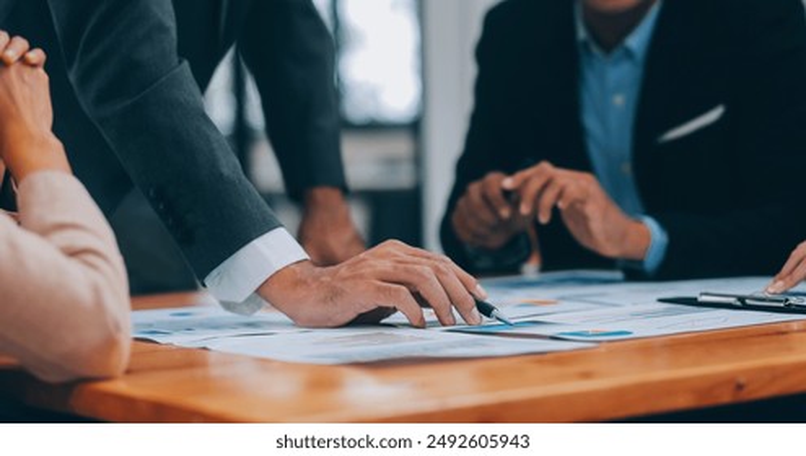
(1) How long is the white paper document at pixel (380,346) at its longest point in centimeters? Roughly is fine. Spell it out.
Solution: twenty-nine centimetres
